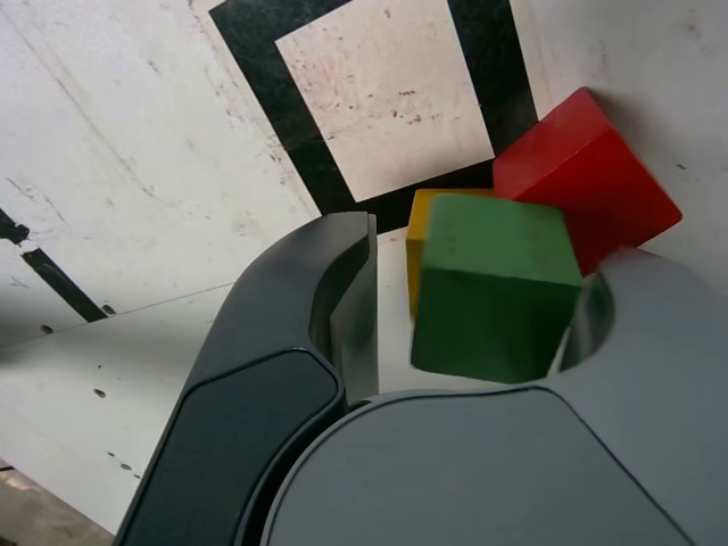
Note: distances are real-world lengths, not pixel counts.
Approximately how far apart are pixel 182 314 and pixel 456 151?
0.187 meters

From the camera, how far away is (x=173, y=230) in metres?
0.228

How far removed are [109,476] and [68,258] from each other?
0.293m

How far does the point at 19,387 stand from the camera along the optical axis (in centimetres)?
36.0

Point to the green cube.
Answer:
(489, 284)

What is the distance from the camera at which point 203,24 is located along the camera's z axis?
0.533ft

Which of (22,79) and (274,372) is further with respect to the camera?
(22,79)

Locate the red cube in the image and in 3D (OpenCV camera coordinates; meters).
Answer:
(586, 172), at (0.068, -0.031, 0.133)

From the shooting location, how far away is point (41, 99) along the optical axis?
19.5 centimetres

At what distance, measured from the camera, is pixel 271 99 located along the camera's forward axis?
6.91 inches

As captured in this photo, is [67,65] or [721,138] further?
[67,65]

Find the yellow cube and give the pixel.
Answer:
(418, 246)

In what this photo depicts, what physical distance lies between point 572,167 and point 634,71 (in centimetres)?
4.6

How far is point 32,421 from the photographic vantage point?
395 mm

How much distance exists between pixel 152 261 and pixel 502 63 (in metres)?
0.199

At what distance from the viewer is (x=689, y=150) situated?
6.23 inches

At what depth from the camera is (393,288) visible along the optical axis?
224mm

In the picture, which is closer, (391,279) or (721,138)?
(721,138)

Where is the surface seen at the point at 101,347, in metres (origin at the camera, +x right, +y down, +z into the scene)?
(-0.179, 0.051, 0.305)

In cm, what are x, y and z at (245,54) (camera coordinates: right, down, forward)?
(-4.3, -8.3, 16.6)
